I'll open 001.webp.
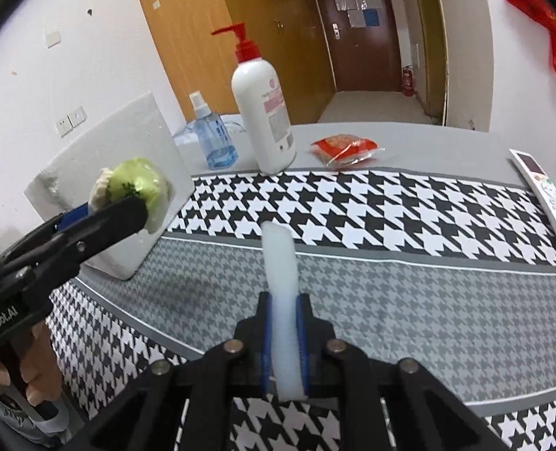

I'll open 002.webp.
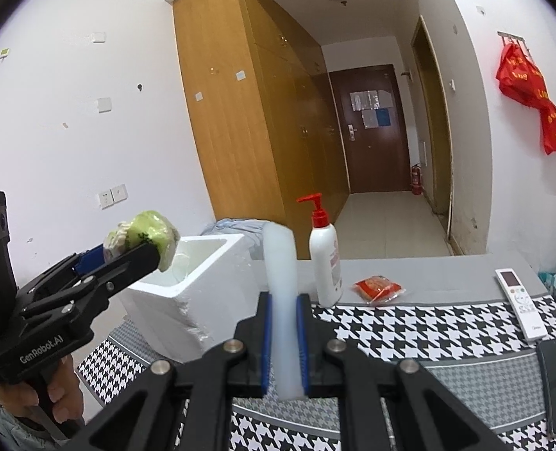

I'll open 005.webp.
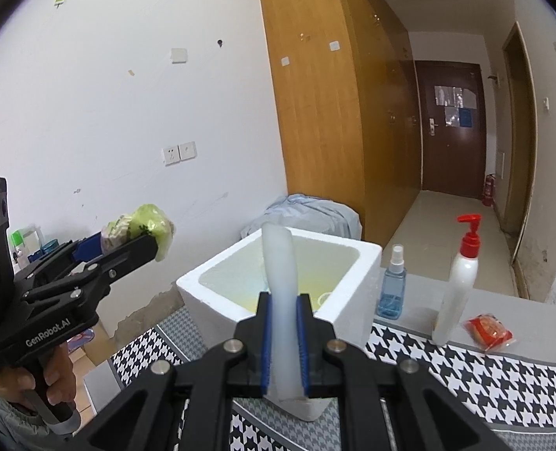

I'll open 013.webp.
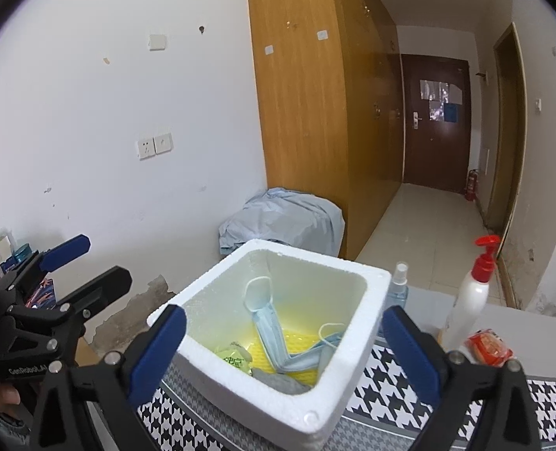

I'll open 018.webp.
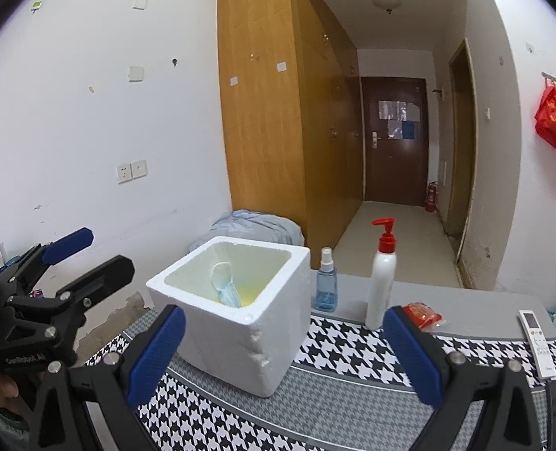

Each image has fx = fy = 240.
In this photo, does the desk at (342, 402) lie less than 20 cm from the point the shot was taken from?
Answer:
No
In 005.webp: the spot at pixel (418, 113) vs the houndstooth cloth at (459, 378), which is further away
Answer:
The spot at pixel (418, 113)
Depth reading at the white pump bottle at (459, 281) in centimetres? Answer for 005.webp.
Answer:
Approx. 22.6 cm
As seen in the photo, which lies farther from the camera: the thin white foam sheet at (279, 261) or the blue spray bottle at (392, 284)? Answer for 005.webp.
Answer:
The blue spray bottle
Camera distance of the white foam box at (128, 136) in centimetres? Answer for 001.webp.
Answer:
Approx. 21.3 cm
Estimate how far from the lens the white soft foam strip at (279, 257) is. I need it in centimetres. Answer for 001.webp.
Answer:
Approx. 12.9 cm
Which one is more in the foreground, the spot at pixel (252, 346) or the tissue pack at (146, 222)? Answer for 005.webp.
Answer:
The spot at pixel (252, 346)
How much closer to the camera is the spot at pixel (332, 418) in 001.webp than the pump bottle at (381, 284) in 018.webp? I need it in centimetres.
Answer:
23.6 cm
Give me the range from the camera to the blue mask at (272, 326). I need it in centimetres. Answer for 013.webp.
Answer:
Approx. 27.8 cm
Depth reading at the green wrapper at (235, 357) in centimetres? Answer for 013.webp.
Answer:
Approx. 21.6 cm
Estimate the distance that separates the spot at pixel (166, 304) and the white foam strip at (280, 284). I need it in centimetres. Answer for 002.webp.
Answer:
Approx. 19.6 cm
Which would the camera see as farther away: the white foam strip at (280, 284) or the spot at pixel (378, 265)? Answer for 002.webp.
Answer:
The spot at pixel (378, 265)
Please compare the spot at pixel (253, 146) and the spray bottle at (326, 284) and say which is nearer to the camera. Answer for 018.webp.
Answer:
The spray bottle at (326, 284)
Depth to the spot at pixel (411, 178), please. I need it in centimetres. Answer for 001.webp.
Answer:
Approx. 23.4 cm
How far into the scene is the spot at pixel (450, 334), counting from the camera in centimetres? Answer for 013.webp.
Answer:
Approx. 22.0 cm
